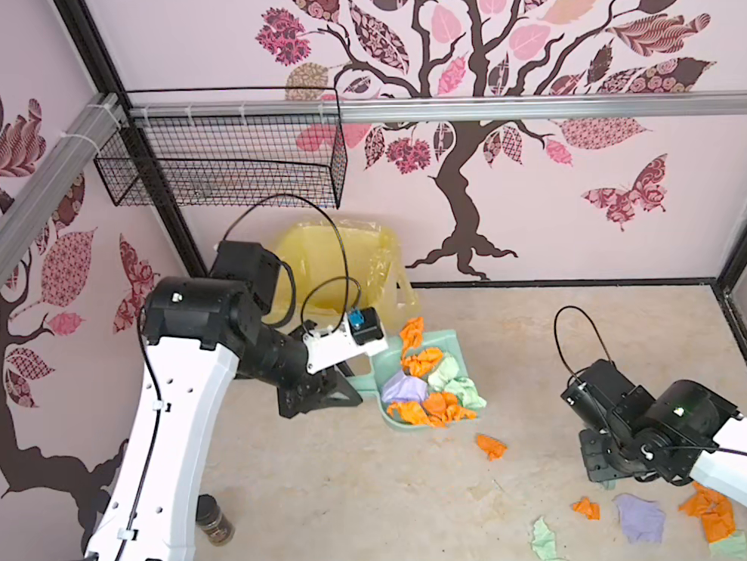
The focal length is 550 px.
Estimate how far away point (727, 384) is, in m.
1.075
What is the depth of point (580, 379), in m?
0.594
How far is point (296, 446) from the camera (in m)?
0.987
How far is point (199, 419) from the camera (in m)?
0.440
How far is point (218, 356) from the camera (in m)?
0.454
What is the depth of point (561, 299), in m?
1.210
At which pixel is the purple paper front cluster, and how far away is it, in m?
(643, 521), 0.892 m
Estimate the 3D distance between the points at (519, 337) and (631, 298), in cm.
28.0
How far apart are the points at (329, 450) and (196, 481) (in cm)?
56.9
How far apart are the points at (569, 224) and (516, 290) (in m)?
0.182
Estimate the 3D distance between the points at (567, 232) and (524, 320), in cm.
21.8
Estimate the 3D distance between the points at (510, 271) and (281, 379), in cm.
75.9
